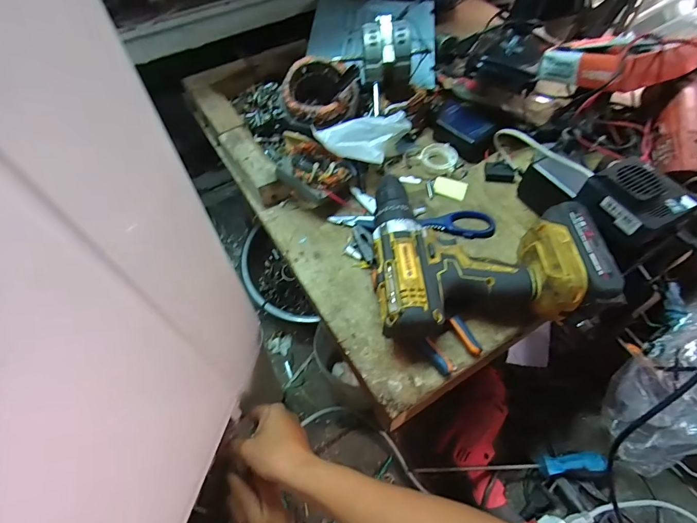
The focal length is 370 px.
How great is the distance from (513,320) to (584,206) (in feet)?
0.444

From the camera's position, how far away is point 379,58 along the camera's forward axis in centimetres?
49.8

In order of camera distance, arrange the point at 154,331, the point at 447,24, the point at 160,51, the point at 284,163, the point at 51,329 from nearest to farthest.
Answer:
the point at 51,329 → the point at 154,331 → the point at 284,163 → the point at 160,51 → the point at 447,24

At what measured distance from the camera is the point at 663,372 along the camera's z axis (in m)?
0.520

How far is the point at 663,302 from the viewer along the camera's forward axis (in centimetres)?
58.2

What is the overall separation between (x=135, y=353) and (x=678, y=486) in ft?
2.645

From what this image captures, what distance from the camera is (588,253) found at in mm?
339

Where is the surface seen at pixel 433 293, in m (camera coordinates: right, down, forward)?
(0.078, 0.029, 0.334)

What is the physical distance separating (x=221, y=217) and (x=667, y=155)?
2.650 ft

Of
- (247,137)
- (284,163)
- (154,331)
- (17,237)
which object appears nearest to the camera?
(17,237)

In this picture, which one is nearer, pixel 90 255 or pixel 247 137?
pixel 90 255

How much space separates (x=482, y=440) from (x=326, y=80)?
1.936ft

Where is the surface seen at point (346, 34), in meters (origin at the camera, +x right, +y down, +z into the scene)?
(-0.004, -0.383, 0.615)

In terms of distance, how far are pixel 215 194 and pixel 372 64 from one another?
1.641 ft

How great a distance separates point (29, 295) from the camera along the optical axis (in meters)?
0.141

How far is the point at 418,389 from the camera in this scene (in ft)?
1.141

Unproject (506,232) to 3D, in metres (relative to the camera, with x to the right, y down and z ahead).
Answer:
(0.195, -0.035, 0.450)

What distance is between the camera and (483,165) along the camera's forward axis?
0.508 m

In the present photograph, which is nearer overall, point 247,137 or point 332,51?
point 247,137

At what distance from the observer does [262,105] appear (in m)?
0.531

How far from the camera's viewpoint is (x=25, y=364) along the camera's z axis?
14.8 centimetres

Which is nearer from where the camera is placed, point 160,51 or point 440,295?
point 440,295

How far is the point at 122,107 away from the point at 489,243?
387mm
